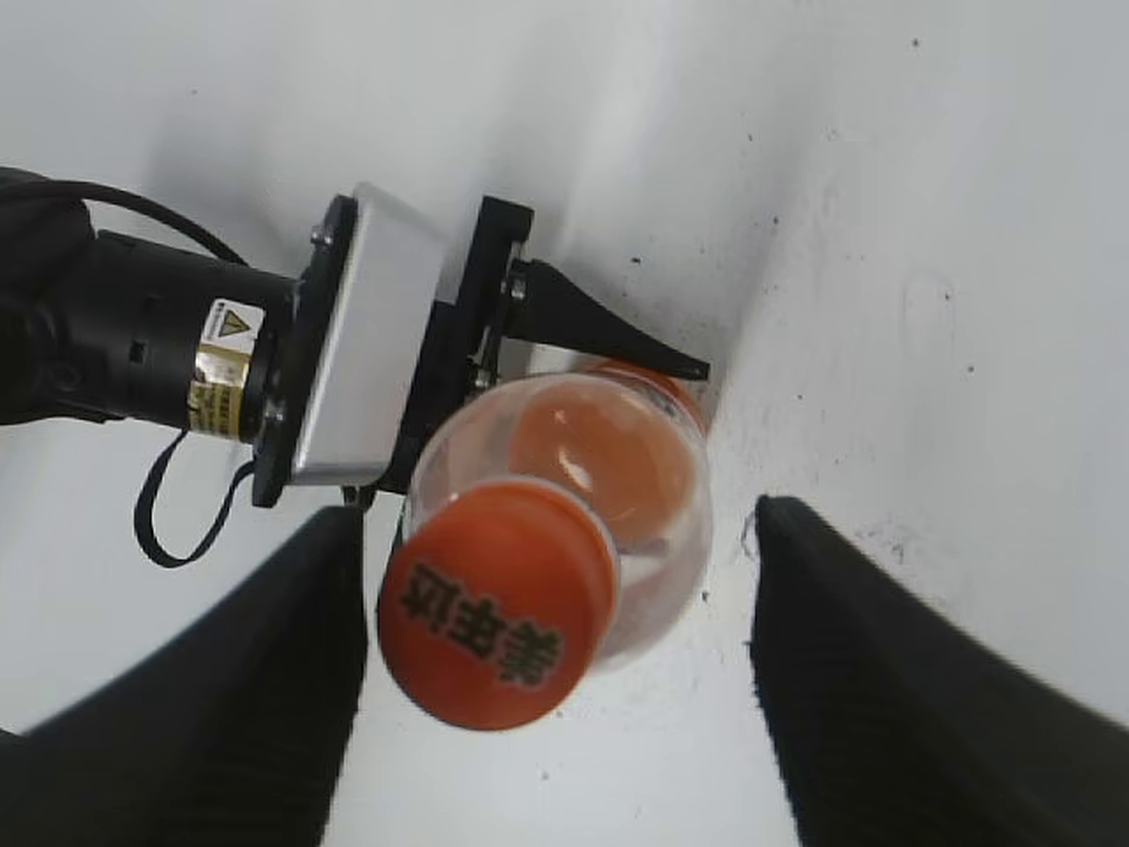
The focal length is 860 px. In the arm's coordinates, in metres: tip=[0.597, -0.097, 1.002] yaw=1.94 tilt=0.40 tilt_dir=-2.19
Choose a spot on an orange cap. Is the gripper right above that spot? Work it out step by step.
Orange cap: pixel (496, 604)
Where the gripper would land: (559, 573)
Offset right in the image ≈ -0.007 m
Offset up in the image ≈ -0.002 m
Image right, in the arm's axes = (cos(yaw), sin(yaw)) = (cos(1.94), sin(1.94)) = (-0.361, 0.933)
Image up, in the arm's axes = (-sin(yaw), cos(yaw)) = (-0.933, -0.361)
Move = offset right · image right + offset up · image up = -0.007 · (-0.361, 0.933) + (-0.002) · (-0.933, -0.361) = (0.004, -0.006) m
Goal = tip + move = (0.597, -0.097) + (0.004, -0.006) = (0.601, -0.103) m
Length of the move = √(0.004² + (-0.006)²) = 0.007 m
Lined up (within 0.02 m)? 0.007 < 0.02, so yes
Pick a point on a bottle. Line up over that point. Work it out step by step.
Bottle: pixel (558, 528)
Where the gripper would land: (559, 573)
Offset right in the image ≈ 0.000 m
Offset up in the image ≈ 0.006 m
Image right, in the arm's axes = (cos(yaw), sin(yaw)) = (cos(1.94), sin(1.94)) = (-0.361, 0.933)
Image up, in the arm's axes = (-sin(yaw), cos(yaw)) = (-0.933, -0.361)
Move = offset right · image right + offset up · image up = 0.000 · (-0.361, 0.933) + 0.006 · (-0.933, -0.361) = (-0.006, -0.002) m
Goal = tip + move = (0.597, -0.097) + (-0.006, -0.002) = (0.591, -0.099) m
Length of the move = √((-0.006)² + (-0.002)²) = 0.006 m
Lined up before the move (within 0.02 m)? 0.006 < 0.02, so yes
